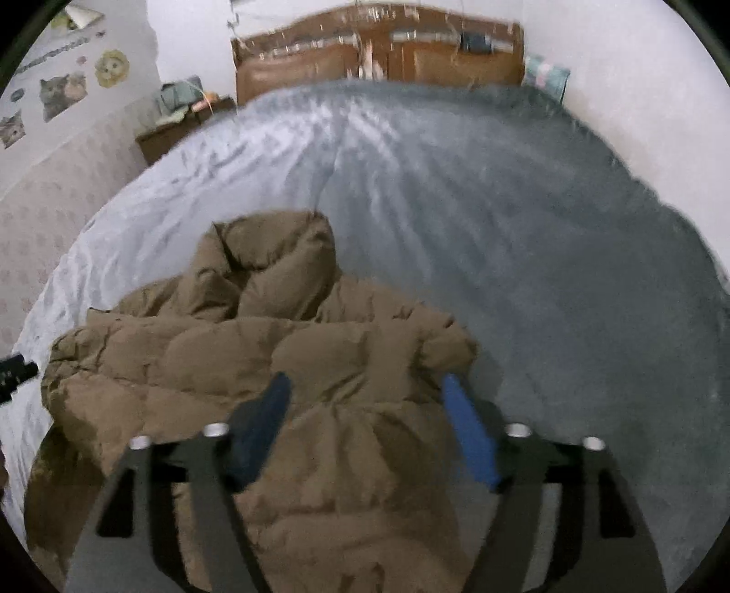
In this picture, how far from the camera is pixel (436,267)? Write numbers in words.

Three hundred twenty-five millimetres

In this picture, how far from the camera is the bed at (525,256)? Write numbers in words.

Three hundred twenty-seven millimetres

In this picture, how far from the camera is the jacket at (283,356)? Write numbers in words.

Two hundred millimetres

